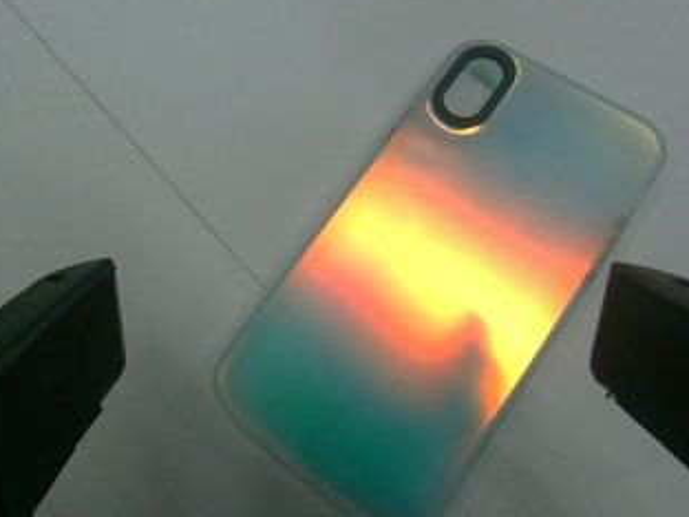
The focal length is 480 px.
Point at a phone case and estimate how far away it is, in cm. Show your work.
Location: (429, 294)
Endpoints: (304, 476), (567, 78)
Span in pixels = sqrt((567 - 304)^2 + (476 - 78)^2) = 477 px
Physical span ≈ 15.7 cm
Distance = focal length * physical span / span in pixels = 480 * 15.7 / 477 = 15.8 cm
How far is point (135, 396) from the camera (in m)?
0.151
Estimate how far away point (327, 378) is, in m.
0.147
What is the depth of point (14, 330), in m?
0.067
